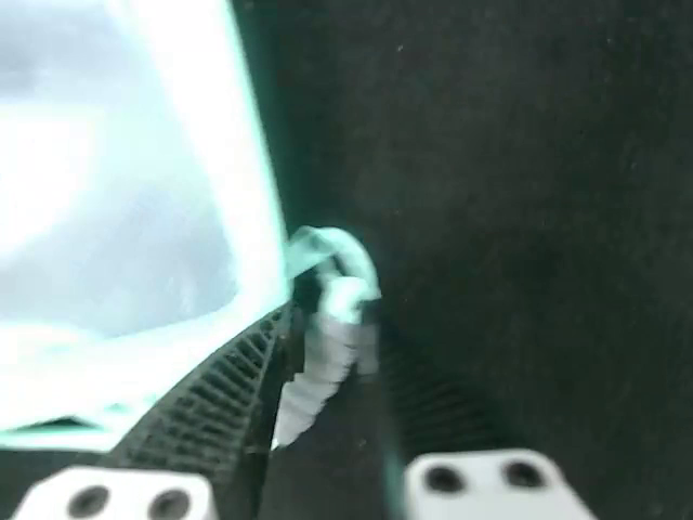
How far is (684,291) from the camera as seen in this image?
0.157 metres

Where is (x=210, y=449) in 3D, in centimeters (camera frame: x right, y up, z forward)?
(-2.2, -3.3, 8.4)

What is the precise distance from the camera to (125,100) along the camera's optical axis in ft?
0.432

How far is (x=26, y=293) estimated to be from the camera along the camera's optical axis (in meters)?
0.141

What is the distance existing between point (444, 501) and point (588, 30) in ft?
0.439

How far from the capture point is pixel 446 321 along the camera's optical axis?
15.1cm

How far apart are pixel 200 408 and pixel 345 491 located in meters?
0.086

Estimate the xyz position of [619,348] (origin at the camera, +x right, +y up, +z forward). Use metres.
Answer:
(0.090, -0.031, 0.158)

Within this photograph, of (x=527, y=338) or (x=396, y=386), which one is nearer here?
(x=396, y=386)

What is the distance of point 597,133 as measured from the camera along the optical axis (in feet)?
0.480

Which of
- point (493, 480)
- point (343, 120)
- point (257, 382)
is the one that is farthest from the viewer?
point (343, 120)

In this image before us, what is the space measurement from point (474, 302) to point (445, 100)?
6.1cm

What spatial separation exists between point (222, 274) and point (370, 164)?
2.10 inches

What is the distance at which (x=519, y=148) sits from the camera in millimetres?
145

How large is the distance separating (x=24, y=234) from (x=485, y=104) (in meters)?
0.135

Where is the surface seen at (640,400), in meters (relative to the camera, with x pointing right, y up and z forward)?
(0.099, -0.048, 0.162)

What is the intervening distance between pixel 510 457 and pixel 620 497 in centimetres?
12.0

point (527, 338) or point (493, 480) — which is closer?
point (493, 480)

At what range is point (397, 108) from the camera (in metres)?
0.140

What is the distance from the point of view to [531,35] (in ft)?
0.461

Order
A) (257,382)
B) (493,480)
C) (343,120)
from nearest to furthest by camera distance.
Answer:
(493,480) → (257,382) → (343,120)

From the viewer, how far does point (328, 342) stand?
13.7cm
